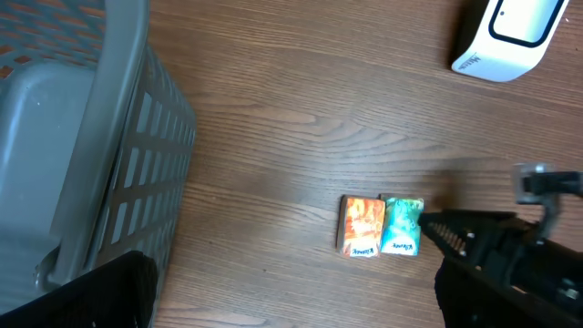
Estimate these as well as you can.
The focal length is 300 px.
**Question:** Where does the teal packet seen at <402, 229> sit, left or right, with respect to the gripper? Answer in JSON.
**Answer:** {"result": "right"}

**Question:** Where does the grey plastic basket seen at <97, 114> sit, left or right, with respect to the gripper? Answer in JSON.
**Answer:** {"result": "left"}

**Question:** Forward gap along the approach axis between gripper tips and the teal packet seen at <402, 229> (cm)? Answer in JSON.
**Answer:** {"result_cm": 23.2}

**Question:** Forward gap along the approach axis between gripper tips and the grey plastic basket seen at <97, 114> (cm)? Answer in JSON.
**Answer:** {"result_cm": 4.1}

